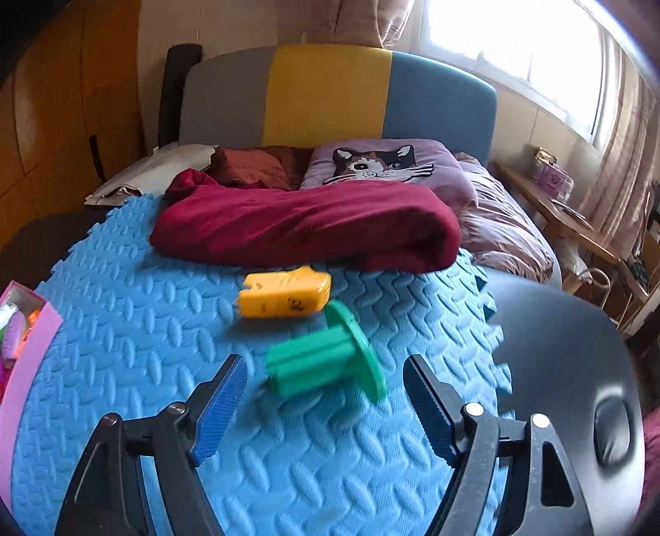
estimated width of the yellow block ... 3.6 centimeters
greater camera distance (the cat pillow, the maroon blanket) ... The cat pillow
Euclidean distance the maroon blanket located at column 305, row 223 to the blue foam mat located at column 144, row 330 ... 16.7 centimeters
